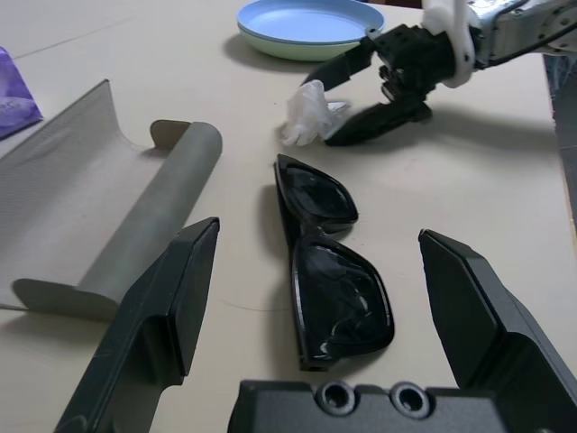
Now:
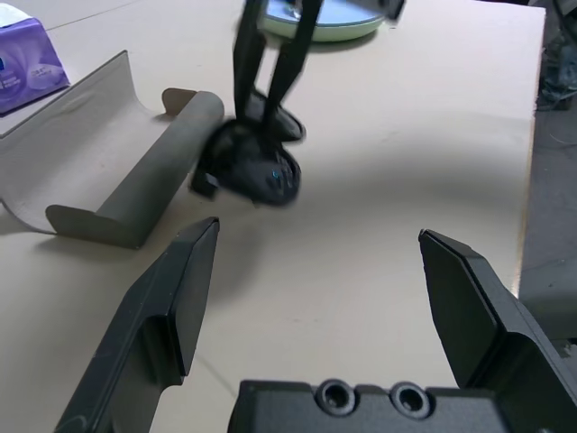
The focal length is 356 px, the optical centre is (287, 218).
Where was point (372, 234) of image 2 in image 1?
[413, 286]
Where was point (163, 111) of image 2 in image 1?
[152, 145]
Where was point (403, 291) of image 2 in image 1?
hidden
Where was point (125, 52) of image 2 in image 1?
[107, 82]
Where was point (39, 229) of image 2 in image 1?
[5, 305]
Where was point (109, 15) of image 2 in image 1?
[86, 41]
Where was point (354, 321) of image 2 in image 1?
hidden
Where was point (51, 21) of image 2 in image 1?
[19, 48]
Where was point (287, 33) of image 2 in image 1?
[280, 54]
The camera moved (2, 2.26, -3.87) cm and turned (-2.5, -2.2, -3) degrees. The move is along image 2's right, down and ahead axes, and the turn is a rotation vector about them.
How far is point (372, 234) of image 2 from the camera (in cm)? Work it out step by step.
In image 1: (413, 286)
Lens distortion: small
Corrected for the turn = (413, 286) rotated by (2.5, 2.2, 3) degrees = (424, 278)
Parallax in x = 424 − 372 = 52 px
Pixels from centre = 424 − 287 = 137 px
Depth = (focal length × move right − pixels from centre × move ahead) / parallax = (356 × 2 − 137 × (-3.87)) / 52 = (712 − (-530.19)) / 52 = 1242.19 / 52 = 23.9 cm
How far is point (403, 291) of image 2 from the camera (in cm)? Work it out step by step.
In image 1: hidden, so can't triangulate
Depth ≈ 20.8 cm
